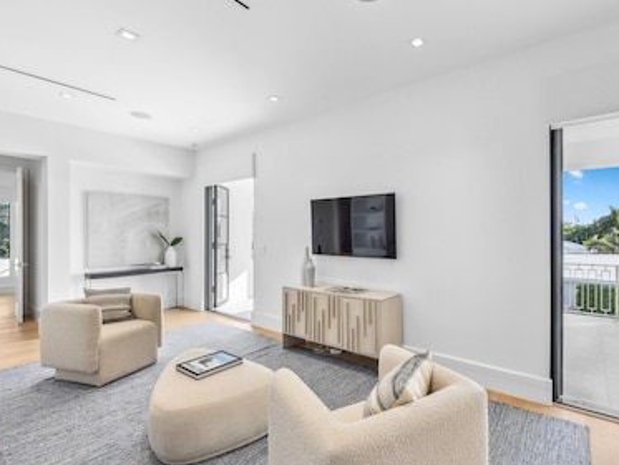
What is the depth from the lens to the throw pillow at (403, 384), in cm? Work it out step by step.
Edge pixels: (365, 401), (433, 367)
True span across the line of sight ≈ 30.3 cm
Apparent span = √((433 − 365)² + (401 − 367)²) = 76 px
Focal length ≈ 370 px
Distance = focal length × true span ÷ apparent span = 370 × 30.3 ÷ 76 = 147.5 cm
